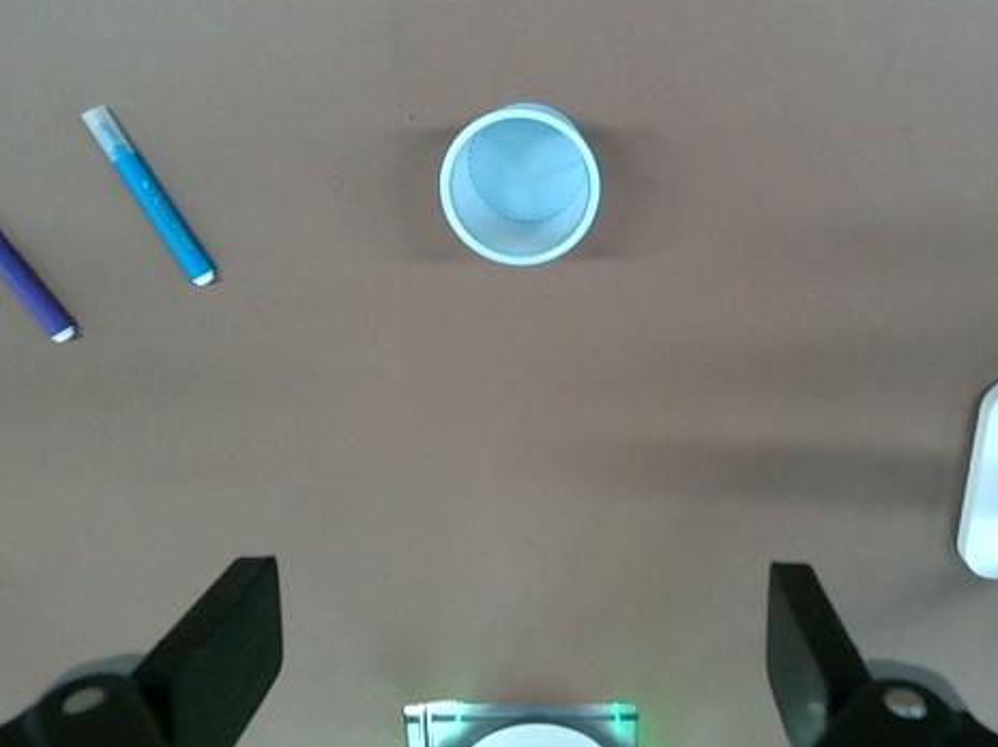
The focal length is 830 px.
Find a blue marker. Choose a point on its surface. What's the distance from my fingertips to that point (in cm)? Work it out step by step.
Where the fingertips would meet: pixel (534, 582), depth ≈ 16.4 cm
Blue marker: pixel (134, 170), depth ≈ 55.0 cm
Forward = object depth - fingertip depth = 55.0 - 16.4 = 38.6 cm
Right of the fingertips ≈ -29.2 cm
Down from the fingertips ≈ -13.3 cm
Distance = √(forward² + right² + down²) = √(38.6² + (-29.2)² + (-13.3)²) = 50.2 cm
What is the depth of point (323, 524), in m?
0.638
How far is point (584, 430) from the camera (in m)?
0.621
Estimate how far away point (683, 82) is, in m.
0.549
